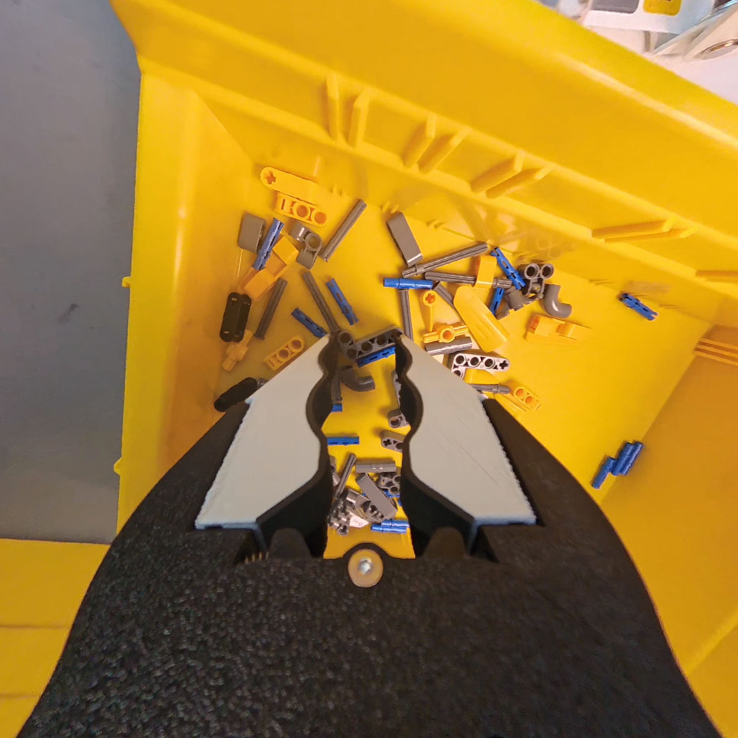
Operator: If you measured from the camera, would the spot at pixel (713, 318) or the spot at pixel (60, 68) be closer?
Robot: the spot at pixel (60, 68)
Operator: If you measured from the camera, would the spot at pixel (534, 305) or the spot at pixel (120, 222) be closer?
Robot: the spot at pixel (120, 222)
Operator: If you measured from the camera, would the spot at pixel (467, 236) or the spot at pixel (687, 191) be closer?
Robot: the spot at pixel (687, 191)
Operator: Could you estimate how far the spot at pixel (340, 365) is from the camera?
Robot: 16.4 cm
